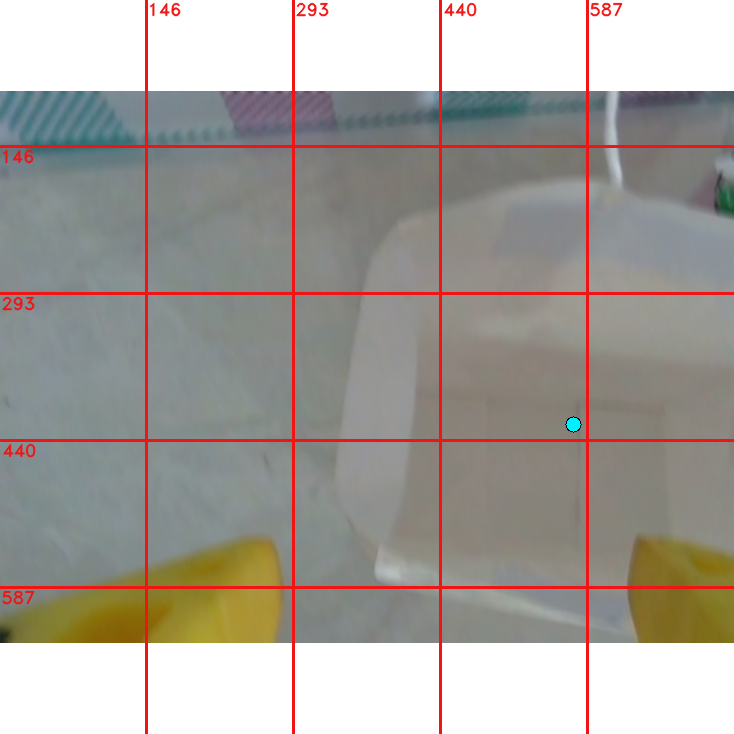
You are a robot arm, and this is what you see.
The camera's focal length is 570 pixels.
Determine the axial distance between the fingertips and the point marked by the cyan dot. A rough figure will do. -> 30 cm
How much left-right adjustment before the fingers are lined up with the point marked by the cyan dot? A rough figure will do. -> Right 10 cm
